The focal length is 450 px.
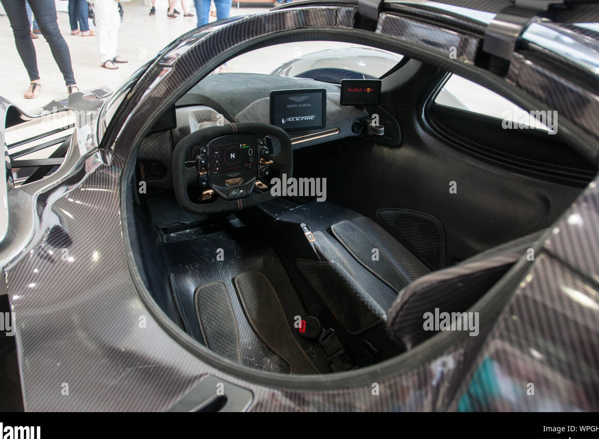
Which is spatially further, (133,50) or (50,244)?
(133,50)

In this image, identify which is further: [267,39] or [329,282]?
[329,282]

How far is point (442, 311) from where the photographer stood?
84 cm

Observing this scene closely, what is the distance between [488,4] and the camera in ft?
3.30

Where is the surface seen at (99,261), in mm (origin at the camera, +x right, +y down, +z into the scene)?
(-527, 111, 1184)

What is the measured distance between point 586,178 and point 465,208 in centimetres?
50

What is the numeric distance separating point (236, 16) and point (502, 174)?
1275 mm

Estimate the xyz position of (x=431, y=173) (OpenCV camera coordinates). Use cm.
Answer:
(65, -23, 220)

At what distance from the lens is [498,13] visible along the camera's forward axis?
96 cm

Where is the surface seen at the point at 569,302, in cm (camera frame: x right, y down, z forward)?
(37, 11, 61)

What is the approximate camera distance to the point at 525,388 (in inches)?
24.6

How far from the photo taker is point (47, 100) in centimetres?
467

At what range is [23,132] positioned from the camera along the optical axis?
198cm

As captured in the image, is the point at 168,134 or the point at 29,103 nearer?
the point at 168,134

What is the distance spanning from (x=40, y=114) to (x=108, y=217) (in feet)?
3.98

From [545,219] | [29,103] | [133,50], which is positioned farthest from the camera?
[133,50]

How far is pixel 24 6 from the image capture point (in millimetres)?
4061

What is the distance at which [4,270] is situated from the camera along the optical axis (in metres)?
1.15

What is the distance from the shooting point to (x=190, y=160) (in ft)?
6.04

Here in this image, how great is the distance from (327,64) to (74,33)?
19.6 feet

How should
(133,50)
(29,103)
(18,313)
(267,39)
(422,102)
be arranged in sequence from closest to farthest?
(18,313)
(267,39)
(422,102)
(29,103)
(133,50)

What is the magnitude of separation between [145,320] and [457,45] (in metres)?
0.97
